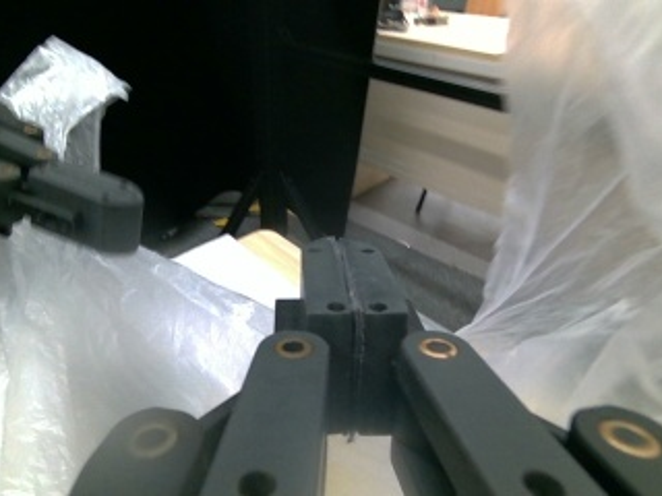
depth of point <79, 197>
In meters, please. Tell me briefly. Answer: The camera is separated from point <79, 197> by 0.155 meters.
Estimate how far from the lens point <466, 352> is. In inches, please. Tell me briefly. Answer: Point <466, 352> sits 2.8 inches from the camera.
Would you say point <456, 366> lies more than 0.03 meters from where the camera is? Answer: Yes.
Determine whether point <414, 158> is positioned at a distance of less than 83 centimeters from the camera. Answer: No.
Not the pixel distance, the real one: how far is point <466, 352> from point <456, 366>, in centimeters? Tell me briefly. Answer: A straight line from point <466, 352> to point <456, 366> would be 0.5 centimeters long.
